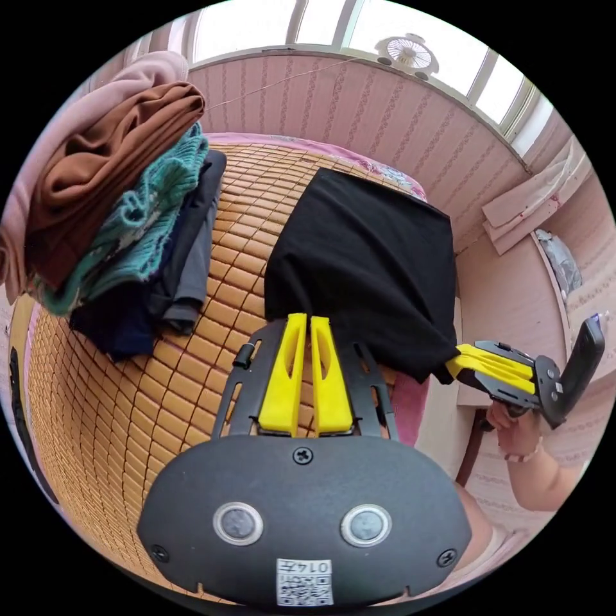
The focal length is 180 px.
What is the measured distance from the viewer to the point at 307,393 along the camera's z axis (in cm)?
21.0
